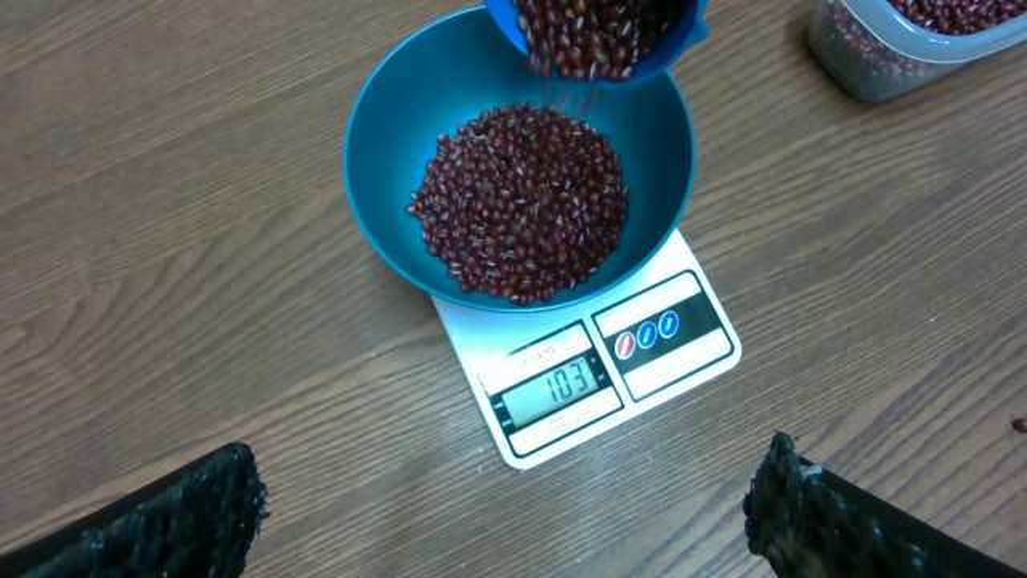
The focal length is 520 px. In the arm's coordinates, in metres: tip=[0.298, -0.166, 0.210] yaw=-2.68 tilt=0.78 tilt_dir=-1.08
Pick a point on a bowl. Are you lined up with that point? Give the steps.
Bowl: at (451, 74)
Spot straight below the gripper: (521, 469)
Gap right in the image ~ -0.040 m
Gap up in the image ~ 0.211 m
Image right, in the arm's axes = (cos(yaw), sin(yaw)) = (cos(-2.68), sin(-2.68)) = (-0.895, -0.445)
Image up, in the arm's axes = (-sin(yaw), cos(yaw)) = (0.445, -0.895)
Move = gap right * image right + gap up * image up = -0.040 * (-0.895, -0.445) + 0.211 * (0.445, -0.895) = (0.130, -0.171) m
Target = tip + move = (0.298, -0.166) + (0.130, -0.171) = (0.428, -0.337) m
Distance to move = sqrt(0.130**2 + (-0.171)**2) = 0.215 m
Lined up (within 0.02 m)? 0.215 >= 0.02, so no
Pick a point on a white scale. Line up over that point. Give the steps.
White scale: at (572, 368)
Spot straight below the gripper: (521, 469)
Gap right in the image ~ 0.029 m
Gap up in the image ~ 0.055 m
Image right, in the arm's axes = (cos(yaw), sin(yaw)) = (cos(-2.68), sin(-2.68)) = (-0.895, -0.445)
Image up, in the arm's axes = (-sin(yaw), cos(yaw)) = (0.445, -0.895)
Move = gap right * image right + gap up * image up = 0.029 * (-0.895, -0.445) + 0.055 * (0.445, -0.895) = (-0.001, -0.062) m
Target = tip + move = (0.298, -0.166) + (-0.001, -0.062) = (0.297, -0.228) m
Distance to move = sqrt((-0.001)**2 + (-0.062)**2) = 0.062 m
Lined up to begin with (within 0.02 m)? 0.062 >= 0.02, so no
